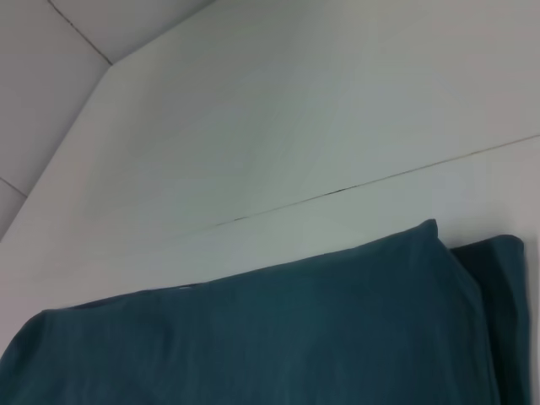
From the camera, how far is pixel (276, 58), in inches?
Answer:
26.5 inches
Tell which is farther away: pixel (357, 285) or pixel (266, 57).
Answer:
Pixel (266, 57)
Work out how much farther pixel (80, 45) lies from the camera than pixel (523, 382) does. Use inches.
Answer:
34.3 inches
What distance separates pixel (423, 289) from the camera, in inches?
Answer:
12.7 inches
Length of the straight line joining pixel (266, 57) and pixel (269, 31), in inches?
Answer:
2.9 inches
